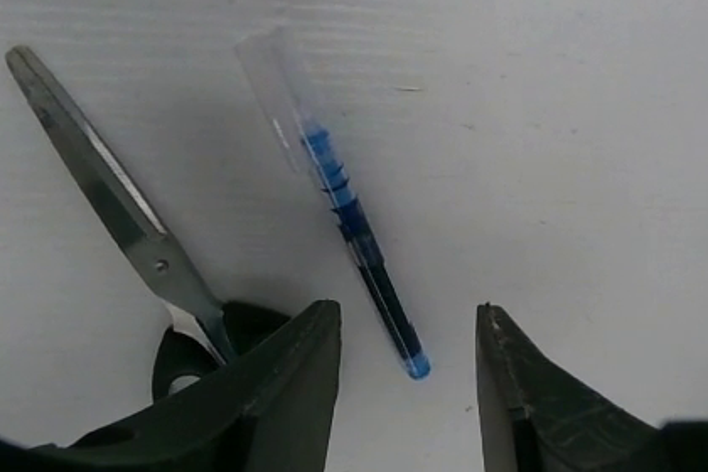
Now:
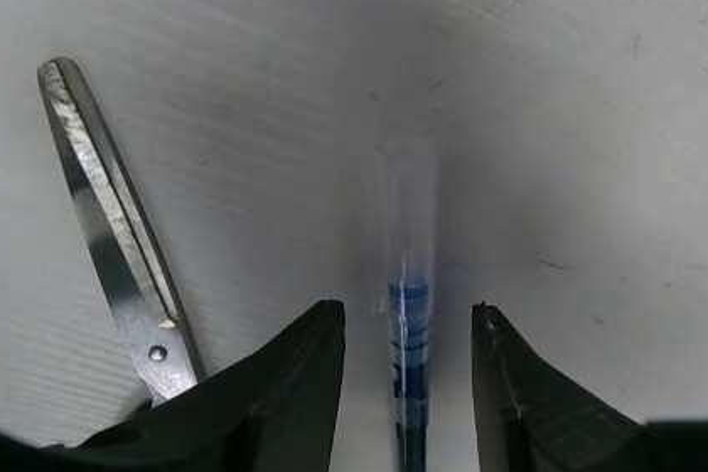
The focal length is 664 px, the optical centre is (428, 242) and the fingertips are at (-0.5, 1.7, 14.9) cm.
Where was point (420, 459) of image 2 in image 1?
[391, 295]
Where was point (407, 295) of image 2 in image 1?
[312, 141]
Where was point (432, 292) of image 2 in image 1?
[334, 138]
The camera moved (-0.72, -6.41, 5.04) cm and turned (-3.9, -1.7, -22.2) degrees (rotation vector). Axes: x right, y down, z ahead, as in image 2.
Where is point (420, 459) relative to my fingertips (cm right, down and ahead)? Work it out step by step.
Match in image 1: (391, 295)
Lens distortion: small
Without the rotation = (391, 295) rotated by (3.9, 1.7, 22.2) degrees = (402, 237)
Disparity in y = 237 - 459 = -222 px
Pixels from centre = 237 - 242 = -5 px
Depth = (focal length × move down - pixels from centre × move ahead) / disparity = (664 × (-6.41) - (-5) × 5.04) / (-222) = (-4256.24 - (-25.2)) / (-222) = -4231.04 / (-222) = 19.1 cm
Right of the camera = (x - centre x) × depth / focal length = (420 - 428) × 19.1 / 664 = -0.2 cm
Down from the camera = (y - centre y) × depth / focal length = (459 - 242) × 19.1 / 664 = 6.2 cm
From the fingertips = (right, down, depth) - fingertips = (-0.2, 6.2, 19.1) - (-0.5, 1.7, 14.9) = (0.3, 4.5, 4.2) cm
Is that point where the fingertips would close? no
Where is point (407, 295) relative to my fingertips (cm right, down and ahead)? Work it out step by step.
Match in image 1: (312, 141)
Lens distortion: small
Without the rotation = (312, 141) rotated by (3.9, 1.7, 22.2) degrees = (386, 63)
Disparity in y = 63 - 295 = -232 px
Pixels from centre = 63 - 242 = -179 px
Depth = (focal length × move down - pixels from centre × move ahead) / disparity = (664 × (-6.41) - (-179) × 5.04) / (-232) = (-4256.24 - (-902.16)) / (-232) = -3354.08 / (-232) = 14.5 cm
Right of the camera = (x - centre x) × depth / focal length = (407 - 428) × 14.5 / 664 = -0.5 cm
Down from the camera = (y - centre y) × depth / focal length = (295 - 242) × 14.5 / 664 = 1.2 cm
From the fingertips = (right, down, depth) - fingertips = (-0.5, 1.2, 14.5) - (-0.5, 1.7, 14.9) = (0.0, -0.5, -0.4) cm
Is that point where the fingertips would close? yes
